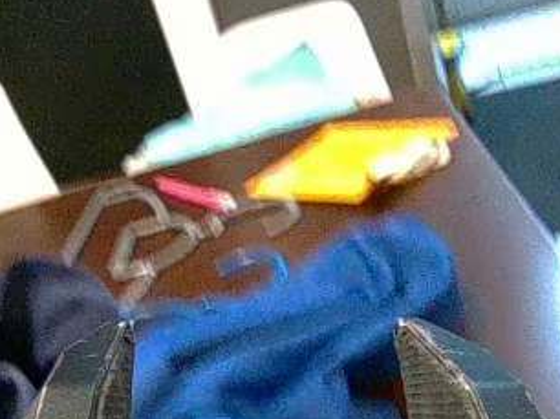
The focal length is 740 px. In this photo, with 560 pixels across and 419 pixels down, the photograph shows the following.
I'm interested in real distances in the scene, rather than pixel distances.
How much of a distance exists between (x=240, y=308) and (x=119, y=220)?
36.5 cm

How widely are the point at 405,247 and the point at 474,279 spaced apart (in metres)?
0.06

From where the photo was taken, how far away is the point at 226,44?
3.889 feet

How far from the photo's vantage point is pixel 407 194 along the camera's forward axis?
1.783 ft

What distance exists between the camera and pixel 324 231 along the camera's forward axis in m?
0.53

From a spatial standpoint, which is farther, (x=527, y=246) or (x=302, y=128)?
(x=302, y=128)

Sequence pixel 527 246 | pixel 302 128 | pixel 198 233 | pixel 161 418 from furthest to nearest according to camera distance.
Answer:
pixel 302 128 → pixel 198 233 → pixel 527 246 → pixel 161 418

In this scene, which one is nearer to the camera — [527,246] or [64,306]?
[64,306]

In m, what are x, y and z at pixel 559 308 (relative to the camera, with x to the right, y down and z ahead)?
(0.130, 0.047, 0.368)

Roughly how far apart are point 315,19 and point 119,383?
1072 mm

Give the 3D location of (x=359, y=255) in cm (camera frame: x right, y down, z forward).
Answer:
(3.9, 2.4, 38.8)

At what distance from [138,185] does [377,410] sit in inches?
19.24

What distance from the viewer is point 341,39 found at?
3.581 feet

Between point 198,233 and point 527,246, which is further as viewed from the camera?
point 198,233

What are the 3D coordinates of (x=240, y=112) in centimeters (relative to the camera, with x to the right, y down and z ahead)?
(-5.7, -13.0, 102.9)

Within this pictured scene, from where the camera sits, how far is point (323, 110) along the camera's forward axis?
0.98 metres

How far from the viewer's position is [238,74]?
1.16 meters

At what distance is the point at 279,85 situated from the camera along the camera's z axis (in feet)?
3.58

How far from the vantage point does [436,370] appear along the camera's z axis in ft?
0.33

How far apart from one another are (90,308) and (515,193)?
296mm

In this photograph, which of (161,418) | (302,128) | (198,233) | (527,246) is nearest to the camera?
(161,418)

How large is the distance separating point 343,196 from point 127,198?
0.25 metres

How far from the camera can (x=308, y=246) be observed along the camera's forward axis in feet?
1.71
